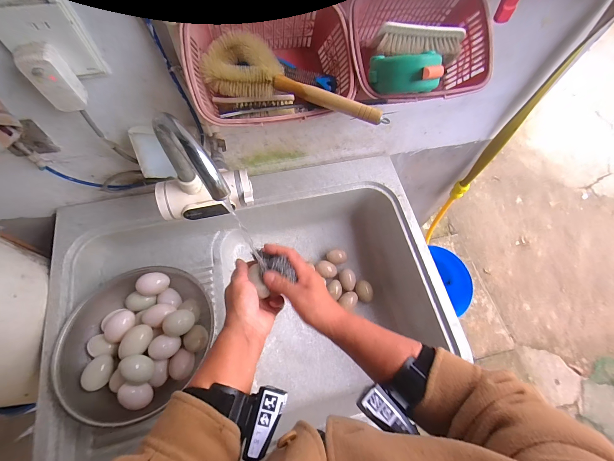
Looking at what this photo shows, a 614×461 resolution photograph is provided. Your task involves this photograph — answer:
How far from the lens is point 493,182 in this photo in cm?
191.0

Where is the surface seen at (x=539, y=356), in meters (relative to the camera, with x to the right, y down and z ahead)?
(1.150, 0.625, 1.390)

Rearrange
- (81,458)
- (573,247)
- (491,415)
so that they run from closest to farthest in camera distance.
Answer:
1. (491,415)
2. (81,458)
3. (573,247)

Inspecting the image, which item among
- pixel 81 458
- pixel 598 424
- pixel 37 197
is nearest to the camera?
pixel 81 458

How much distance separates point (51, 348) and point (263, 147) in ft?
1.80

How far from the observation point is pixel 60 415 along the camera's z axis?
484 millimetres

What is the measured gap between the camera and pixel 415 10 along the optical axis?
42.3 cm

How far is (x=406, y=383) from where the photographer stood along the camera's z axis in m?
0.33

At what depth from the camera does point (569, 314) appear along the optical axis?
5.116 ft

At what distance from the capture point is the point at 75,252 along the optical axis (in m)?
0.59

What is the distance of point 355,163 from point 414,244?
0.805 ft

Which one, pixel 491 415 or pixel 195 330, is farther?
pixel 195 330

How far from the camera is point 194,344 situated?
53.7 centimetres

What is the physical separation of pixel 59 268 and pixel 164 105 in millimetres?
403

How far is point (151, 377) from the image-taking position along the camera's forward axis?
49.8 centimetres

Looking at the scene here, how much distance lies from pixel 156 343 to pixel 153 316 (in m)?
0.05

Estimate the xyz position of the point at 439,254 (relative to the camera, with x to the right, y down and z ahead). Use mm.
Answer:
(476, 85, 1013)

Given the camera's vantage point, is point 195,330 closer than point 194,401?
No

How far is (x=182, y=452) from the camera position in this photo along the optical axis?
263mm

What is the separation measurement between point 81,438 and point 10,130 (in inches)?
20.21

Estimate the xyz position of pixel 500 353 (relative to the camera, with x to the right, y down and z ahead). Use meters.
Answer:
(0.906, 0.575, 1.313)

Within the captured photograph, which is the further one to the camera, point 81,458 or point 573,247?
point 573,247

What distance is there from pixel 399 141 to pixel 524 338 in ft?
4.62
